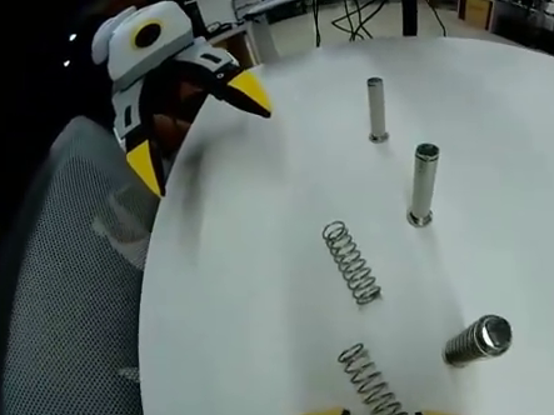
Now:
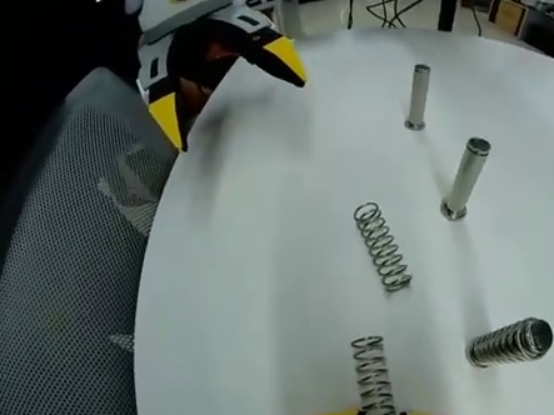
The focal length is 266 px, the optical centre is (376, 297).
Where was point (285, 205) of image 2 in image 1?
[263, 233]
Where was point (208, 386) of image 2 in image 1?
[209, 406]
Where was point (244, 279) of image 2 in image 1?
[232, 305]
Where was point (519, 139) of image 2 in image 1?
[485, 134]
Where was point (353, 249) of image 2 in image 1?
[328, 264]
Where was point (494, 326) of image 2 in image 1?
[464, 327]
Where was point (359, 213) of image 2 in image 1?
[327, 232]
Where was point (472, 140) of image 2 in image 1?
[420, 148]
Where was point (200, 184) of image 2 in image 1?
[185, 222]
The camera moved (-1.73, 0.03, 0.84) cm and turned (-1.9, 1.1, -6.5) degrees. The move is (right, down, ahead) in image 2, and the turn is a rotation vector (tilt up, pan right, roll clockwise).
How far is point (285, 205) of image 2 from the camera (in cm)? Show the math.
Same point in image 1: (263, 233)
Lens distortion: too large to triangulate
Estimated depth ≈ 16.0 cm
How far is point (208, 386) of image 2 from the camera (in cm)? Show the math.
Same point in image 1: (209, 406)
Lens distortion: too large to triangulate
Estimated depth ≈ 12.5 cm
